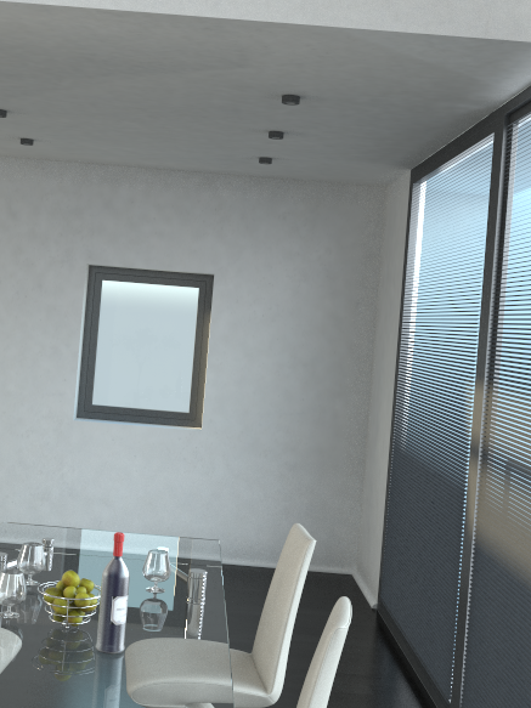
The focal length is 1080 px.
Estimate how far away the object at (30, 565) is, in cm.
365.8
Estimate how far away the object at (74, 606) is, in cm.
319.5
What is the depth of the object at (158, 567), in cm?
369.9
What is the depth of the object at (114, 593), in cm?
300.1
